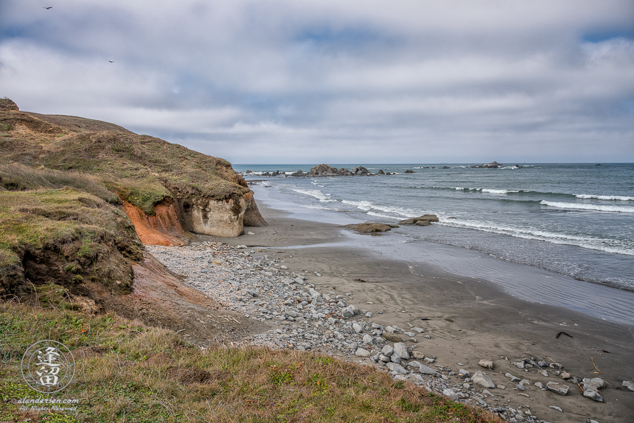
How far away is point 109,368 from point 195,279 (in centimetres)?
572

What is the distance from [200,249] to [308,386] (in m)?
10.3

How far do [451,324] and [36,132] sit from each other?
2265 centimetres

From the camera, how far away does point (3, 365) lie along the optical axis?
149 inches

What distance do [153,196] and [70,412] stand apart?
12621 millimetres

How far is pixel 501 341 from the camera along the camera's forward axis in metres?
7.91

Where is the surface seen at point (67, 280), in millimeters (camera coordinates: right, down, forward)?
(-4223, 1165, 5688)

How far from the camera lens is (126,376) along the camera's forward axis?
13.5 ft

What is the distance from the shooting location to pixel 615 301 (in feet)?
34.7

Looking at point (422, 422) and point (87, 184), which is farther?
point (87, 184)

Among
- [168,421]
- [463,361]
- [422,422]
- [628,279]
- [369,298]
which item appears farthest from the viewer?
[628,279]

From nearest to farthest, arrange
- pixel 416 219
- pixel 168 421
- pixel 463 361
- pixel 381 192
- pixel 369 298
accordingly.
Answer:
pixel 168 421
pixel 463 361
pixel 369 298
pixel 416 219
pixel 381 192

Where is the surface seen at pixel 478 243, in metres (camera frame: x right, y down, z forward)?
(9.00, 1.76, 18.73)

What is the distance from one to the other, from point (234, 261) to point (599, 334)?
1138 centimetres

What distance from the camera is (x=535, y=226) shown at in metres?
23.3

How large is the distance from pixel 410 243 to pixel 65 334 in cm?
1651

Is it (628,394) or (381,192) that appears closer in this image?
(628,394)

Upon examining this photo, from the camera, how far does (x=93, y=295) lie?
5.80 meters

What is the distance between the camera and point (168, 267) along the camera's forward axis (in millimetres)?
10062

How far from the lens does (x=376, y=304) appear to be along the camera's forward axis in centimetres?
986

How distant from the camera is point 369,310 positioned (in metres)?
9.34

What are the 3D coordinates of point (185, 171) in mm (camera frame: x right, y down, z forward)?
(-7314, -2237, 18656)

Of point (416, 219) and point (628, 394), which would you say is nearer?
point (628, 394)
